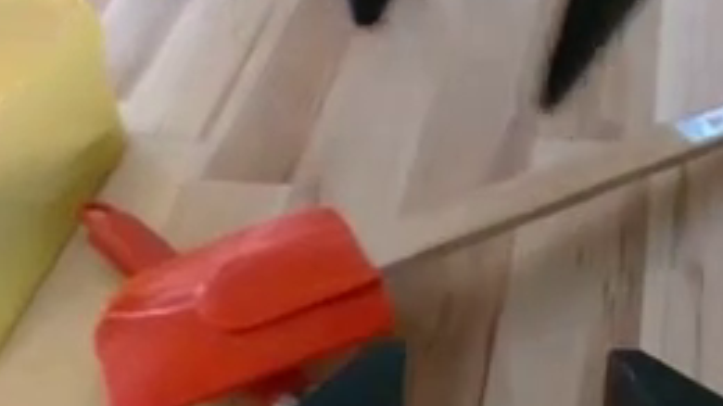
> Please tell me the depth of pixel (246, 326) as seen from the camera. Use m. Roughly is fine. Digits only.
0.27
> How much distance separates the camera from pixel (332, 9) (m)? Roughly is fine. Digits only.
0.43
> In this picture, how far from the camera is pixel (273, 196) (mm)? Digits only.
348
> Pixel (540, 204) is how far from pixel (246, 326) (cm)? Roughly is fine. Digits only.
10
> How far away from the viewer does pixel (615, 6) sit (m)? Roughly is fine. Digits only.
0.22
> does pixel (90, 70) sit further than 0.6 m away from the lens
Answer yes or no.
No.
